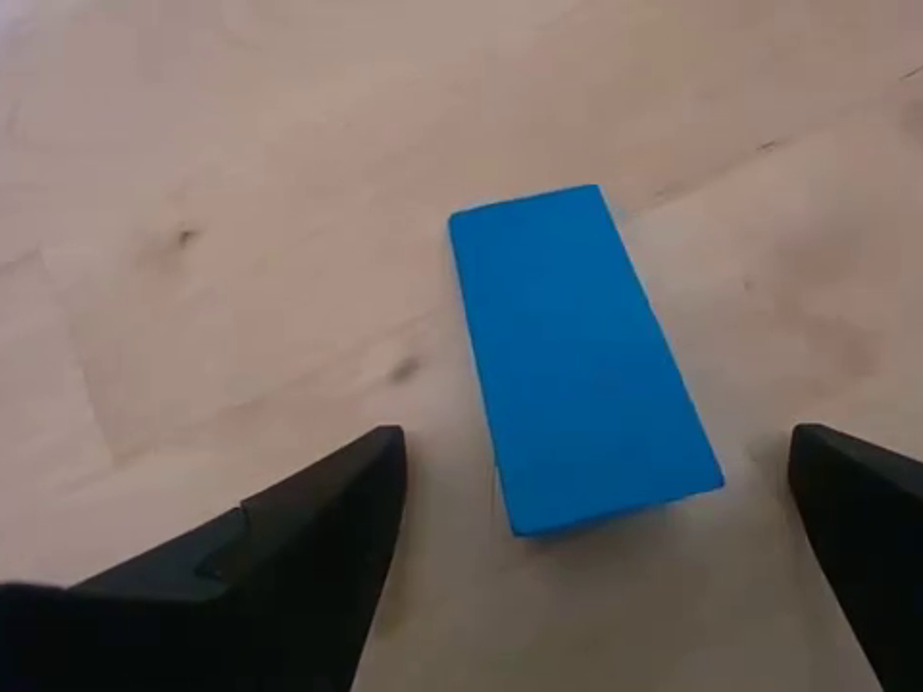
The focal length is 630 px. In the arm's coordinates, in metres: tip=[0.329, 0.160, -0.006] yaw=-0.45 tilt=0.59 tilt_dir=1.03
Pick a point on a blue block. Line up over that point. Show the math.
Blue block: pixel (573, 356)
Where the gripper would land: (591, 461)
Gap right in the image ≈ -0.005 m
Gap up in the image ≈ 0.014 m
Image right, in the arm's axes = (cos(yaw), sin(yaw)) = (cos(-0.45), sin(-0.45)) = (0.900, -0.435)
Image up, in the arm's axes = (-sin(yaw), cos(yaw)) = (0.435, 0.900)
Move = gap right × image right + gap up × image up = -0.005 × (0.900, -0.435) + 0.014 × (0.435, 0.900) = (0.002, 0.015) m
Goal = tip + move = (0.329, 0.160) + (0.002, 0.015) = (0.331, 0.175) m
Length of the move = √(0.002² + 0.015²) = 0.015 m
Lined up before the move (within 0.02 m)? 0.015 < 0.02, so yes
